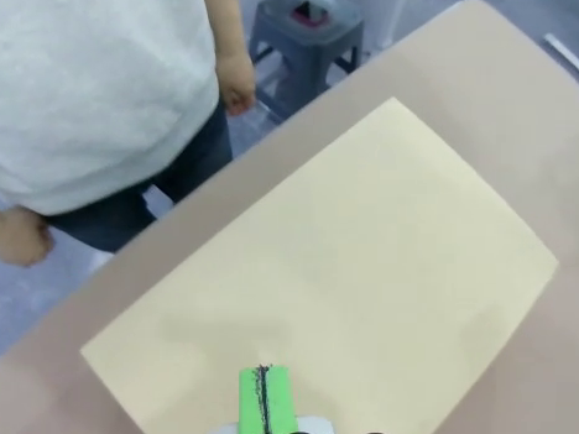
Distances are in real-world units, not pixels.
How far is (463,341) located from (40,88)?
410 mm

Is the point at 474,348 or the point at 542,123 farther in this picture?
the point at 542,123

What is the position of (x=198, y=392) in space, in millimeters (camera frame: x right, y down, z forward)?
(-61, 118, 281)

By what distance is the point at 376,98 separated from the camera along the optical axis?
0.537 meters

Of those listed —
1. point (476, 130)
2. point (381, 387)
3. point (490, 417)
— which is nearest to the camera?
point (381, 387)

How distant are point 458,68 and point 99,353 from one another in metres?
0.563

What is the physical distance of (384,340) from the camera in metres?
0.310

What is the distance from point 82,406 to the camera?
0.366 metres

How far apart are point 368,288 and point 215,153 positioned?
0.474 meters

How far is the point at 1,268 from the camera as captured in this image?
4.180ft

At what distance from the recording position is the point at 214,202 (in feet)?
1.508

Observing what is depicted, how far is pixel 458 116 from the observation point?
1.780 ft

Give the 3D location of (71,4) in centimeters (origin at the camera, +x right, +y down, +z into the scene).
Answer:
(-17.0, -17.5, 30.2)

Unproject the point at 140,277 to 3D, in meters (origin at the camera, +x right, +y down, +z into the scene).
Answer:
(-0.147, 0.058, 0.421)

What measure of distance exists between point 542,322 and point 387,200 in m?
0.269

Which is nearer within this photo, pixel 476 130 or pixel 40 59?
pixel 40 59

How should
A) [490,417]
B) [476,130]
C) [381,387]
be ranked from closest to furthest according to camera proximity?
[381,387] → [490,417] → [476,130]

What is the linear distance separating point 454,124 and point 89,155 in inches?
17.30

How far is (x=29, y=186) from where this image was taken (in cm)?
45.5

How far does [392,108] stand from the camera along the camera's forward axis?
0.386 m

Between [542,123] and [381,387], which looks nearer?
[381,387]

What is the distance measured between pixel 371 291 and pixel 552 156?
0.400 m

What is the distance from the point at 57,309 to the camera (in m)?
0.398
